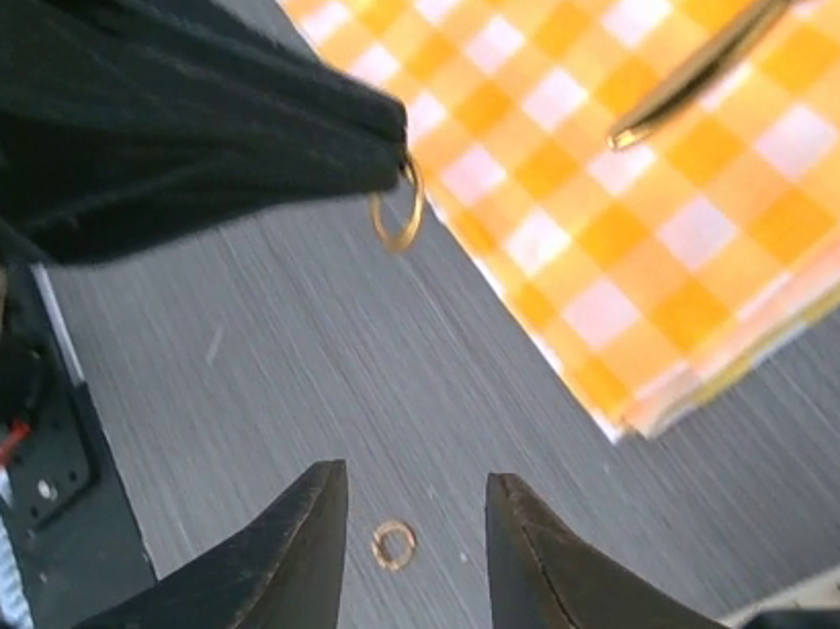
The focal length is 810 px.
Is the gripper to the left of the orange checked cloth seen at 658,263 in the image?
yes
How far should the end effector advance along its axis to be level with the orange checked cloth seen at 658,263 (metres)?
approximately 0.179m
